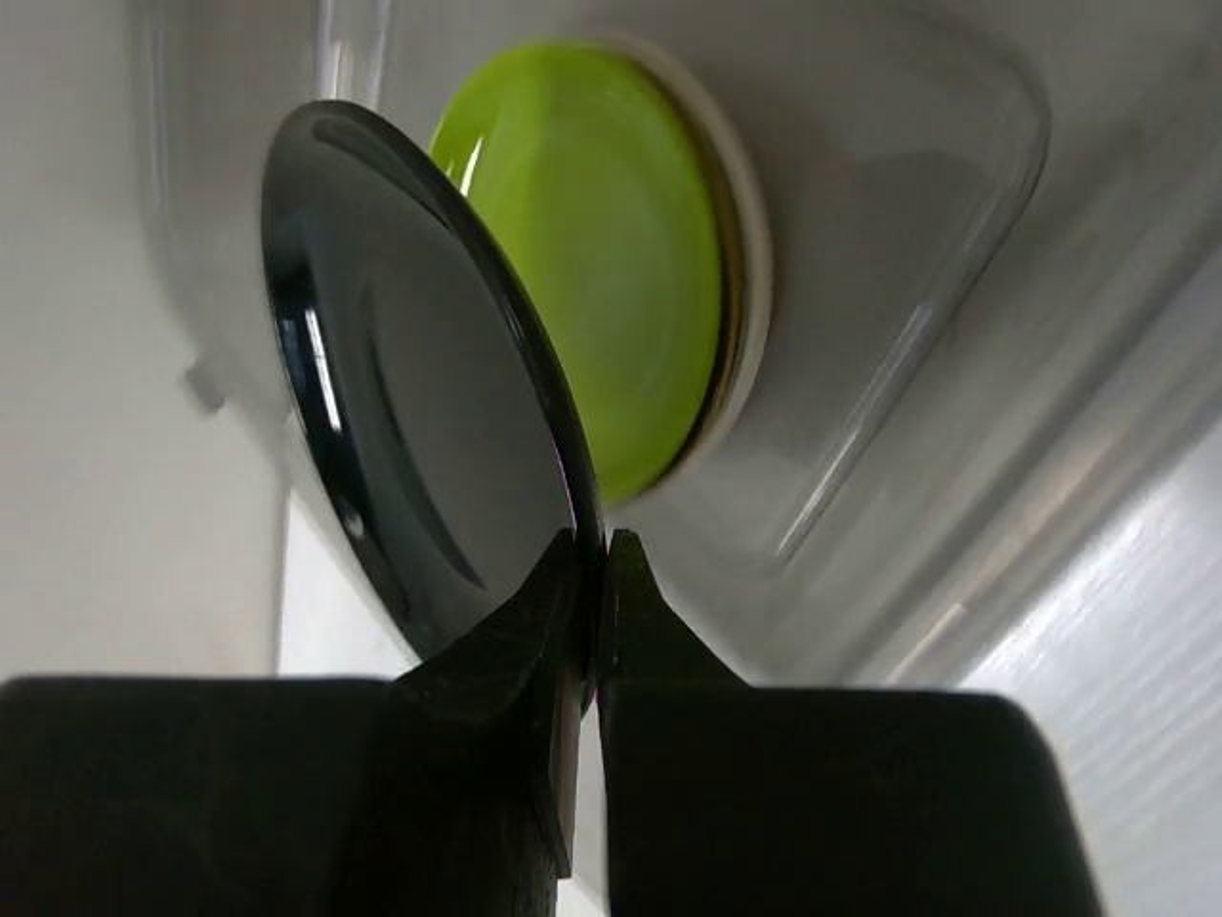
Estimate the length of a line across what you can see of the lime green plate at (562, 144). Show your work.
Real size ≈ 12.0 cm
Edges: (512, 50), (696, 418)
Size in the image = sqrt((696 - 512)^2 + (418 - 50)^2) = 411 px
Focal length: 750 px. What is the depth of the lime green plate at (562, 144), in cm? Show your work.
Distance = focal length * real size / size in the image = 750 * 12.0 / 411 = 21.9 cm
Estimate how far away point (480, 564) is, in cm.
19.9
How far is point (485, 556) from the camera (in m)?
0.195
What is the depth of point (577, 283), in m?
0.232
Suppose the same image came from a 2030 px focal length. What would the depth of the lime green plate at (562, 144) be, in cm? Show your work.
Distance = focal length * real size / size in the image = 2030 * 12.0 / 411 = 59.3 cm
